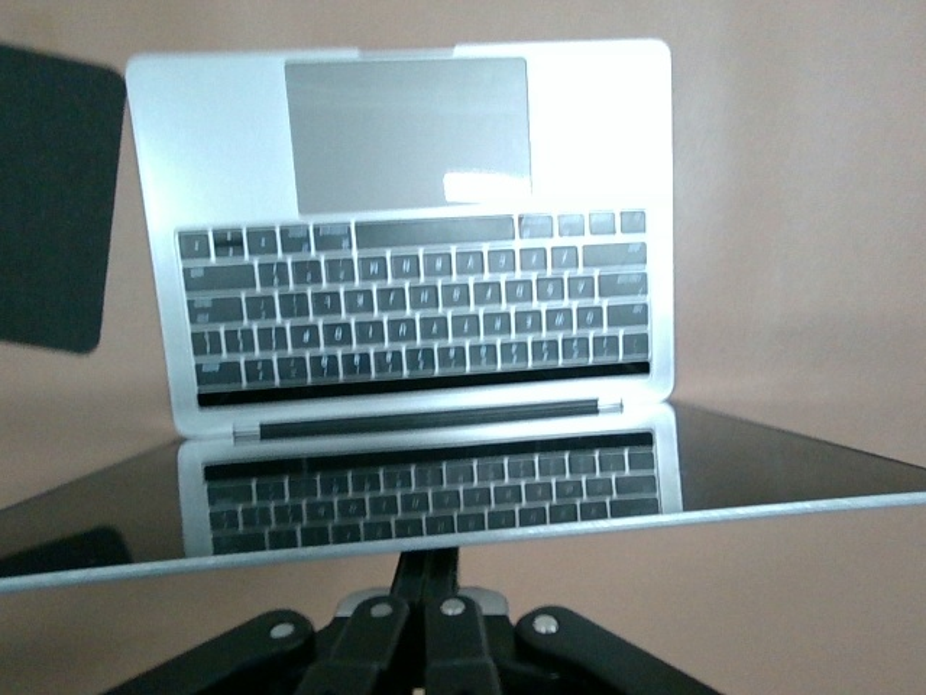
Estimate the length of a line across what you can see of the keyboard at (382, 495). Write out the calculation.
Actual size ≈ 19.3 cm
Edge pixels: (210, 510), (655, 473)
Size in the image = √((655 - 210)² + (510 - 473)²) = 447 px
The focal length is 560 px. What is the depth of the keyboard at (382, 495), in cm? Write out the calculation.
Distance = focal length · actual size / size in the image = 560 · 19.3 / 447 = 24.2 cm
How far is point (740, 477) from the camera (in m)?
0.218
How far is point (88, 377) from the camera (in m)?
0.326
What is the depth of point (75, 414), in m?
0.328
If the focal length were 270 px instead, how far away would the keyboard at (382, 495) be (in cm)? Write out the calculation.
Distance = focal length · actual size / size in the image = 270 · 19.3 / 447 = 11.7 cm
